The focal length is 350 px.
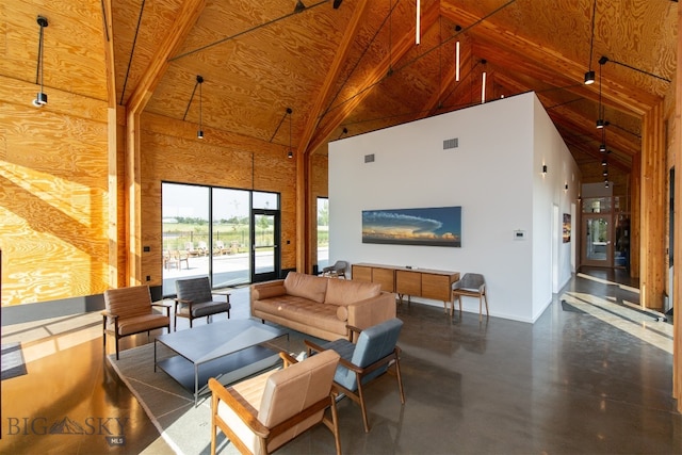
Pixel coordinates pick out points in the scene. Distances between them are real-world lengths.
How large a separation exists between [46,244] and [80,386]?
3.78 m

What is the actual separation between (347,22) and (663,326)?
8234 mm

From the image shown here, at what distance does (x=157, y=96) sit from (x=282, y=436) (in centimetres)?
738

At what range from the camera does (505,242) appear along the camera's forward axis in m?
6.33

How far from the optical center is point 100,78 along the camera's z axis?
6.66 metres

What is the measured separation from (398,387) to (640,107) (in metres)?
7.17

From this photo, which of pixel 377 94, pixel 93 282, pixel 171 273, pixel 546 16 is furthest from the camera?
pixel 377 94

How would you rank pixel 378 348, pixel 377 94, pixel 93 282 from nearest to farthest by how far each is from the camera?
pixel 378 348 < pixel 93 282 < pixel 377 94

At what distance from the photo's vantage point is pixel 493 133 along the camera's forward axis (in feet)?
21.1

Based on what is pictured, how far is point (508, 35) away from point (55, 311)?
32.9 feet

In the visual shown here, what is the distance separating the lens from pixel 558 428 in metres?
3.14

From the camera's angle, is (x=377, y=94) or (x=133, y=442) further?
(x=377, y=94)

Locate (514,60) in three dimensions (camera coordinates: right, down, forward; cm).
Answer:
(402, -389, 809)

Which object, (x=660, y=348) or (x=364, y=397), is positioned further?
(x=660, y=348)

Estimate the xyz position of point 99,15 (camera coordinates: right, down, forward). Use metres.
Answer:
(-3.97, -3.49, 5.73)

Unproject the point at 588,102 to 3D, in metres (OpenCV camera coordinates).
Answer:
(6.43, -3.24, 9.03)

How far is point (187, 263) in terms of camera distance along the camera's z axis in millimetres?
8414

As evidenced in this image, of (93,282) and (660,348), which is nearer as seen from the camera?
(660,348)

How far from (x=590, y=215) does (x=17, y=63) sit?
1696 centimetres

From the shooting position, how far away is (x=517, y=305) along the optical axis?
20.2 ft

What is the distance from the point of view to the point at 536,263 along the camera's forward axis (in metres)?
6.22

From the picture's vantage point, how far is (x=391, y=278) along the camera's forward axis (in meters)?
7.37

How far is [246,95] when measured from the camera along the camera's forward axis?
823 centimetres
